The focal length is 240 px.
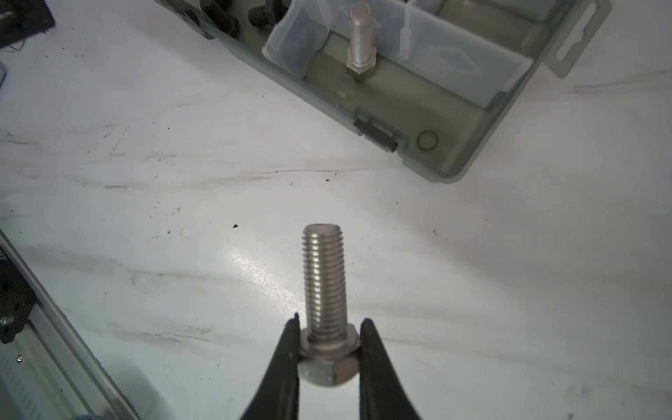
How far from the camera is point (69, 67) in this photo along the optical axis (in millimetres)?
313

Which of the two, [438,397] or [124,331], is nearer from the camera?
[438,397]

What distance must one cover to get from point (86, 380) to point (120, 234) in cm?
16.3

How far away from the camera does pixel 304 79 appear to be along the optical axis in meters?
0.213

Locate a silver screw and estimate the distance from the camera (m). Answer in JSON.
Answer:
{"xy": [323, 284], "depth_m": 0.081}

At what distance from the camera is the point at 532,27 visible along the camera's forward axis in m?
0.165

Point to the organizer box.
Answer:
(473, 145)

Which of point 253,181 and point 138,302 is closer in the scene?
point 253,181

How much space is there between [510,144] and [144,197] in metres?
0.347

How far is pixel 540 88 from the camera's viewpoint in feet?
0.538

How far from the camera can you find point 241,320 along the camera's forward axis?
0.218 metres

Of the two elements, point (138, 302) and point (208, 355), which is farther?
point (138, 302)

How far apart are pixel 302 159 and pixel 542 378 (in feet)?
0.737

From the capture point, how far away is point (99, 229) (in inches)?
10.92

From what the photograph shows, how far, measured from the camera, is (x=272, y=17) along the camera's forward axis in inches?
8.07

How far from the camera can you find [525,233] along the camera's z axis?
162 mm

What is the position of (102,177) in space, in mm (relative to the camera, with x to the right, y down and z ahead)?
(-270, -23, 282)

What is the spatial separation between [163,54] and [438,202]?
0.323m

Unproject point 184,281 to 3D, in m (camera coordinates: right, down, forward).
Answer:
(-0.145, 0.080, 0.239)
